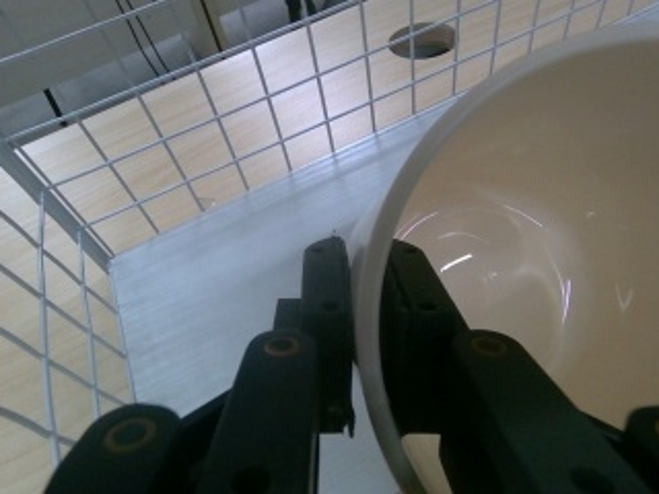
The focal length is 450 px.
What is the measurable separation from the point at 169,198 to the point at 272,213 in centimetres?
7.5

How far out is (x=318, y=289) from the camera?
8.6 centimetres

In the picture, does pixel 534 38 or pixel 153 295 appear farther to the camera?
pixel 534 38

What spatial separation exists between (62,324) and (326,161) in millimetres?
155

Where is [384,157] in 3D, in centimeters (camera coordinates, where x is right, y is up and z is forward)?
(2.8, 4.6, 23.2)

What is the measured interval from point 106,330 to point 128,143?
153 millimetres

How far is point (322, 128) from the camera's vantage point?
261mm

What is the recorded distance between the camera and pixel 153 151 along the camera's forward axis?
0.947 ft

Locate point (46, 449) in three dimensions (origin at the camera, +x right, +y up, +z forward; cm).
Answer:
(-11.6, -8.3, 17.8)

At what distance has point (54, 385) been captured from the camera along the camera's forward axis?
0.195 m

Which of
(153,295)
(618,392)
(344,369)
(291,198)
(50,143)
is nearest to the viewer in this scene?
(344,369)

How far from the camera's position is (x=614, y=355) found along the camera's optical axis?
0.151 m

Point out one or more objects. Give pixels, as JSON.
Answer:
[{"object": "cup", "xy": [592, 237]}]

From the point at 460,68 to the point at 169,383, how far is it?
24.0 cm

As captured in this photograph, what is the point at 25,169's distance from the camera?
17.5 cm

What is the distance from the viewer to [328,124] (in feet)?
0.745

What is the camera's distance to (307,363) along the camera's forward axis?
6.7 centimetres

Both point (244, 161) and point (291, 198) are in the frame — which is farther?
point (244, 161)
